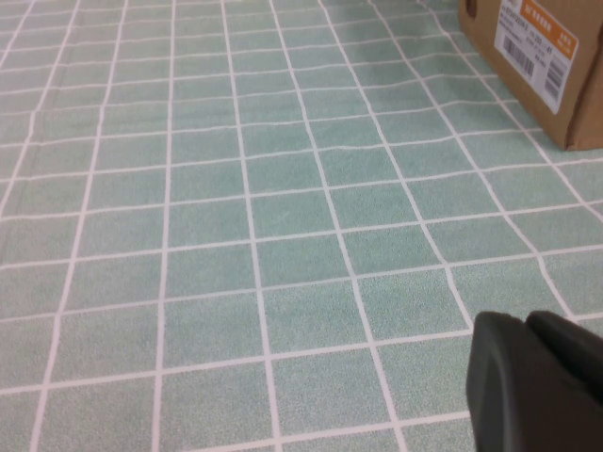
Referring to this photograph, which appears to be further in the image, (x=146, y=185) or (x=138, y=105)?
(x=138, y=105)

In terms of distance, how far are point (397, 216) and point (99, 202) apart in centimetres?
17.2

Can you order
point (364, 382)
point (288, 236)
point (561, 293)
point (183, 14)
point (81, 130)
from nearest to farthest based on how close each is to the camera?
1. point (364, 382)
2. point (561, 293)
3. point (288, 236)
4. point (81, 130)
5. point (183, 14)

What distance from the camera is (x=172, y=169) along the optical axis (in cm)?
35.5

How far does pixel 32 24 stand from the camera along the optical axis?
1.735ft

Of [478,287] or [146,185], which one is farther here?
[146,185]

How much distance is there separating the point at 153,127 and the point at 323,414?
24.5 centimetres

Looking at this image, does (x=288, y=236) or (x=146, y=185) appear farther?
(x=146, y=185)

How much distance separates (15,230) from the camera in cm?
31.8

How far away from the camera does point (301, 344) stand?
0.254 m

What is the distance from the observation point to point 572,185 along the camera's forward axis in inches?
12.98

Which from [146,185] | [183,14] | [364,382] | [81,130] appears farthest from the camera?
[183,14]

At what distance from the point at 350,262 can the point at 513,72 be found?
0.211 metres

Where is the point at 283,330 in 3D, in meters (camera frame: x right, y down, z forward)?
(-0.007, 0.044, 0.260)

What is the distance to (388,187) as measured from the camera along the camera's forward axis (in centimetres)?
33.4

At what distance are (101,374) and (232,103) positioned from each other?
23.1 cm

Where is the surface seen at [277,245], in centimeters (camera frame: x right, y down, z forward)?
(-1.1, 0.6, 30.1)

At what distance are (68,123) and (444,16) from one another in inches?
13.05

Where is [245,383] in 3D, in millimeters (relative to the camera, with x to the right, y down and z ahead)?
(-22, 63, 240)

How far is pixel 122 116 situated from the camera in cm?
40.4

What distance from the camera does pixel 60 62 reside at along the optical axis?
470 mm

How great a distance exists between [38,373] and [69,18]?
1.324 ft

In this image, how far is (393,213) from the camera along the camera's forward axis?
317mm
